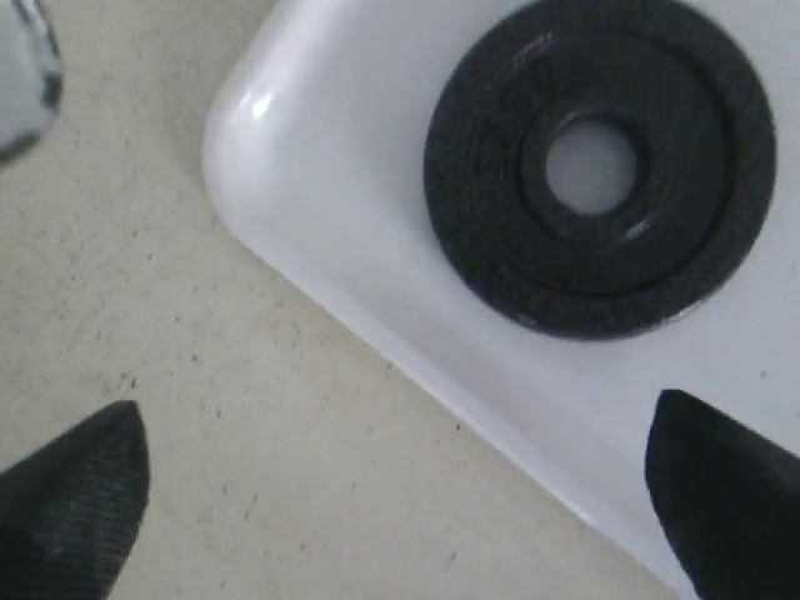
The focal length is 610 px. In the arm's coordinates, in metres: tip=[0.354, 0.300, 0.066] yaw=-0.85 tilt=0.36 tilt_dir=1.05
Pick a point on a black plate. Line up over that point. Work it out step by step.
Black plate: pixel (599, 164)
Going straight down, the gripper lands at: (417, 375)
Gap right in the picture ≈ 0.050 m
Gap up in the picture ≈ 0.063 m
Picture right, in the arm's axes = (cos(yaw), sin(yaw)) = (cos(-0.85), sin(-0.85)) = (0.660, -0.751)
Picture up, in the arm's axes = (-sin(yaw), cos(yaw)) = (0.751, 0.660)
Move = gap right × picture right + gap up × picture up = 0.050 × (0.660, -0.751) + 0.063 × (0.751, 0.660) = (0.080, 0.004) m
Target = tip + move = (0.354, 0.300) + (0.080, 0.004) = (0.434, 0.304) m
Distance to move = √(0.080² + 0.004²) = 0.080 m
Lined up before the move (within 0.02 m)? 0.080 ≥ 0.02, so no
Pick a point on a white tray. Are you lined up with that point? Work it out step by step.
White tray: pixel (364, 201)
Going straight down, the gripper lands at: (417, 375)
Gap right in the picture ≈ -0.018 m
Gap up in the picture ≈ 0.052 m
Picture right, in the arm's axes = (cos(yaw), sin(yaw)) = (cos(-0.85), sin(-0.85)) = (0.660, -0.751)
Picture up, in the arm's axes = (-sin(yaw), cos(yaw)) = (0.751, 0.660)
Move = gap right × picture right + gap up × picture up = -0.018 × (0.660, -0.751) + 0.052 × (0.751, 0.660) = (0.027, 0.048) m
Target = tip + move = (0.354, 0.300) + (0.027, 0.048) = (0.381, 0.348) m
Distance to move = √(0.027² + 0.048²) = 0.055 m
Lined up (within 0.02 m)? 0.055 ≥ 0.02, so no
